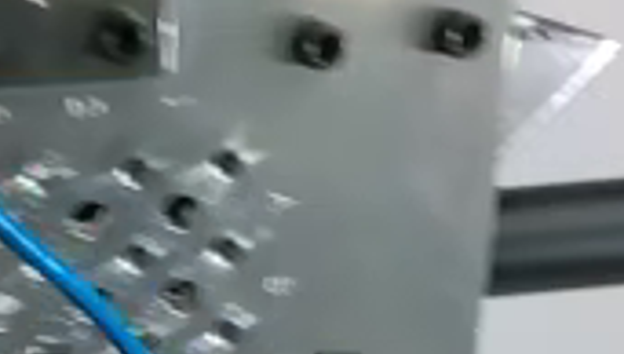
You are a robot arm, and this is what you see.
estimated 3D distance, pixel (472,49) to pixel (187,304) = 8 cm
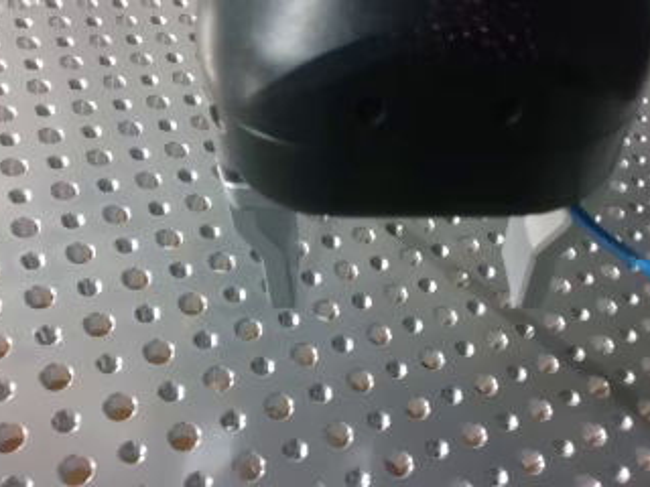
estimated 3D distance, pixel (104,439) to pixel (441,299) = 12 cm
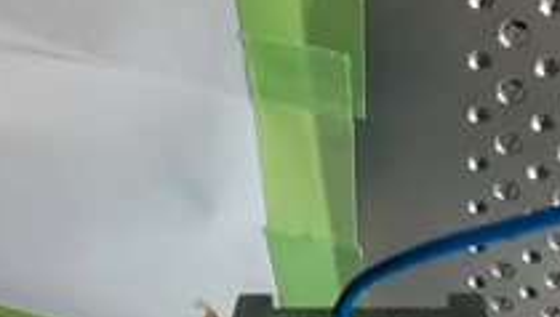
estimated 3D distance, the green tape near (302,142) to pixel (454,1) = 8 cm
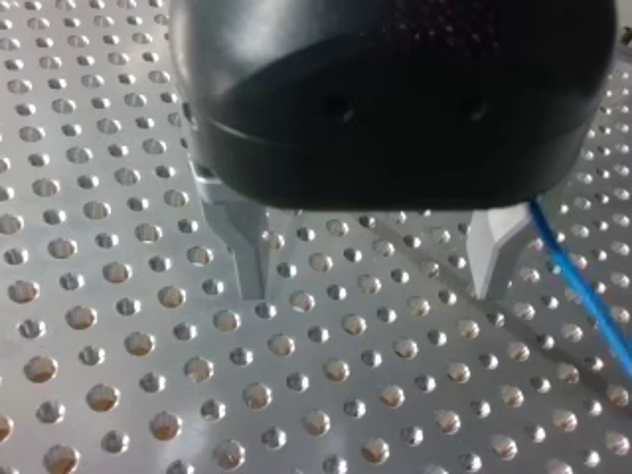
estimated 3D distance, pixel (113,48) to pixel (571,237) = 22 cm
